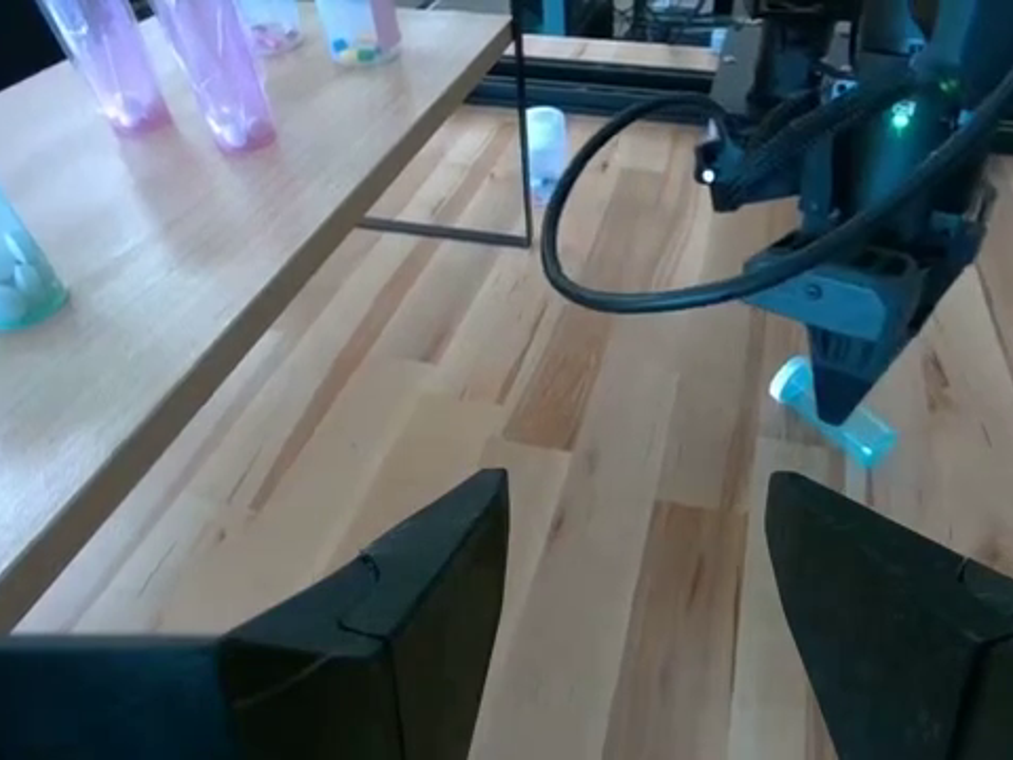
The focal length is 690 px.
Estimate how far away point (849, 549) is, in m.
0.081
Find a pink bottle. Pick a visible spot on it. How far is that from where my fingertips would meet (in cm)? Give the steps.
Where the fingertips would meet: at (652, 504), depth ≈ 11.0 cm
Pink bottle: at (250, 129), depth ≈ 25.8 cm
Ahead = object depth - fingertip depth = 25.8 - 11.0 = 14.8 cm
Right of the fingertips ≈ -13.9 cm
Down from the fingertips ≈ -11.6 cm
Straight-line distance = √(ahead² + right² + down²) = √(14.8² + (-13.9)² + (-11.6)²) = 23.4 cm
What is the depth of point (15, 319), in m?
0.188
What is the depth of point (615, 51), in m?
0.676
